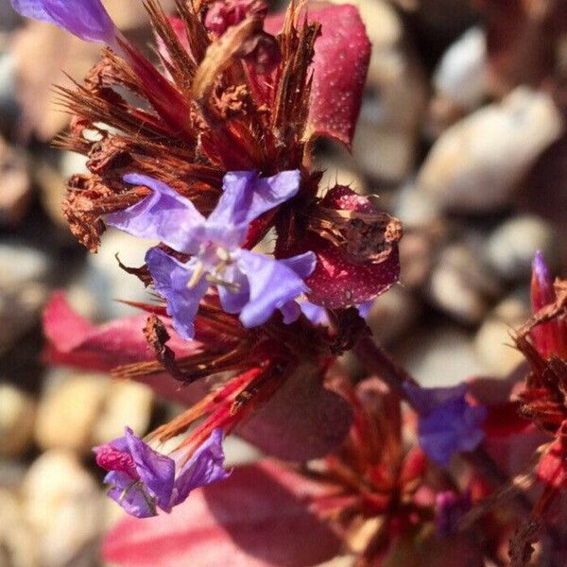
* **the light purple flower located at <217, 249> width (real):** 1.9cm.
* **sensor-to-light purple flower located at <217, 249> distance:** 12.6cm.
